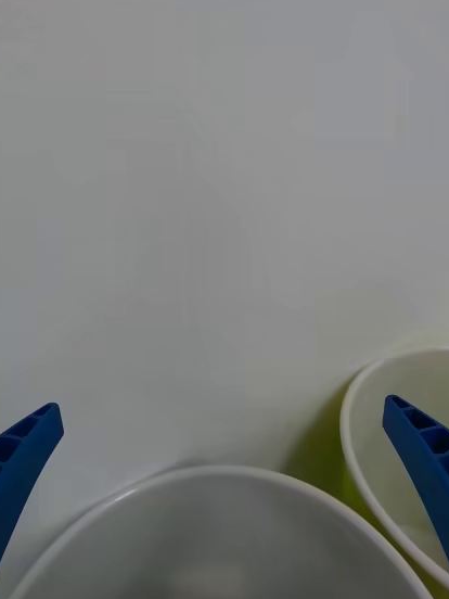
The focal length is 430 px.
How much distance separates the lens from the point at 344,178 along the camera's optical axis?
257mm

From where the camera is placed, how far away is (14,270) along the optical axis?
0.180 meters

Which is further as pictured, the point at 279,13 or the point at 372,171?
the point at 372,171

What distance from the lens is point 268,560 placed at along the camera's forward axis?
11.36 inches

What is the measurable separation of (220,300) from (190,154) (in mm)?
78

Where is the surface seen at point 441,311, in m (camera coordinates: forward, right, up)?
(0.355, 0.182, -0.010)

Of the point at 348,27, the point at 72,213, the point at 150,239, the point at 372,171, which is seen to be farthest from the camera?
the point at 372,171

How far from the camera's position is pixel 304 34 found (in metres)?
0.217

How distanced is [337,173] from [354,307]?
0.097 metres

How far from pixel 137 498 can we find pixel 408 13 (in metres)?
0.328

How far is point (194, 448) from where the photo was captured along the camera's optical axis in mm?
265

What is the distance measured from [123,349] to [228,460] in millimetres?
127

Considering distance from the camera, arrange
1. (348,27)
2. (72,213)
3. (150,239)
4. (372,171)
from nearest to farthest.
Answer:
(72,213) < (150,239) < (348,27) < (372,171)

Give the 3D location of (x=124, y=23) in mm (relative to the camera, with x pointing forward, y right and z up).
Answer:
(173, -42, 114)

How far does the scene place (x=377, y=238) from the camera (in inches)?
11.34

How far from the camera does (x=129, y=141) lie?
188mm

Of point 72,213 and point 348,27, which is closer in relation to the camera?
point 72,213

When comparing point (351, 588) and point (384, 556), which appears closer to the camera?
point (384, 556)

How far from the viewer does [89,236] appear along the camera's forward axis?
0.627ft

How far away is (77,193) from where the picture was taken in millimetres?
184

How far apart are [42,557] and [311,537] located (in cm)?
15.3

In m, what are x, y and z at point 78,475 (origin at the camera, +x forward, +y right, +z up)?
(0.222, -0.076, -0.091)
